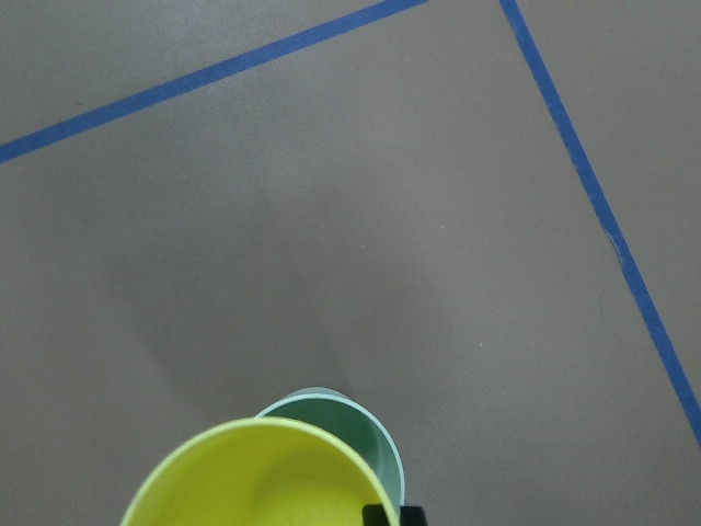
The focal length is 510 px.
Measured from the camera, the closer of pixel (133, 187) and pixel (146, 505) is pixel (146, 505).
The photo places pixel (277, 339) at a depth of thirty centimetres.
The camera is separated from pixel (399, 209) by thirty-one centimetres.
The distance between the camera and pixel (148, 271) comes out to twenty-nine centimetres.
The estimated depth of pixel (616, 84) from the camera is thirty-two centimetres.
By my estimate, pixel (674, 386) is thirty-one centimetres from the camera.
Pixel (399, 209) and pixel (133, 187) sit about sixteen centimetres from each other.
